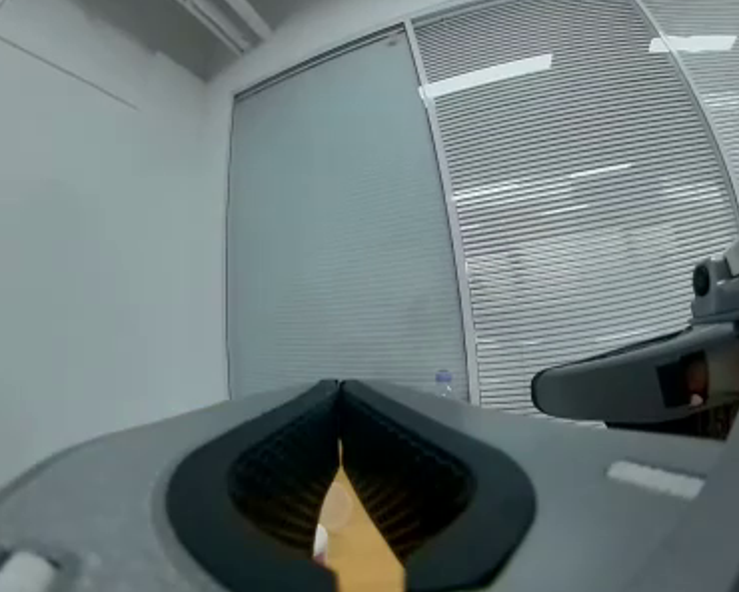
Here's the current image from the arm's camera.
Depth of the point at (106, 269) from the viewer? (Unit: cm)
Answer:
roughly 103 cm
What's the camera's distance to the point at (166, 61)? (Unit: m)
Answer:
roughly 1.24 m
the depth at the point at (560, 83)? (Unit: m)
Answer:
roughly 0.91 m
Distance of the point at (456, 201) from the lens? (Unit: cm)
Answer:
roughly 106 cm
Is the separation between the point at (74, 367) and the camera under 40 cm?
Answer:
no
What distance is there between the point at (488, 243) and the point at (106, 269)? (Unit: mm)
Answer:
roughly 1557 mm
